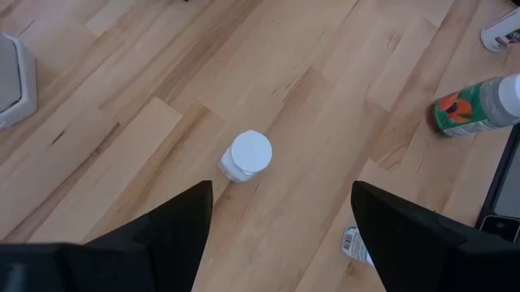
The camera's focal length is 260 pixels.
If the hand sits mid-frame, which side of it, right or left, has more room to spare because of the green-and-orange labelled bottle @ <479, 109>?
left

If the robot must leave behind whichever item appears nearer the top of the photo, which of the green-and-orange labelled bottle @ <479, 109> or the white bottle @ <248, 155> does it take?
the white bottle

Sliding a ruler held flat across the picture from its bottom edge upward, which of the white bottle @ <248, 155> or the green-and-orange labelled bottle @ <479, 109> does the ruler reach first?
the white bottle

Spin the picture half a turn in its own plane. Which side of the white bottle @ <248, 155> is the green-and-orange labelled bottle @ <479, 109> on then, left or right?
left

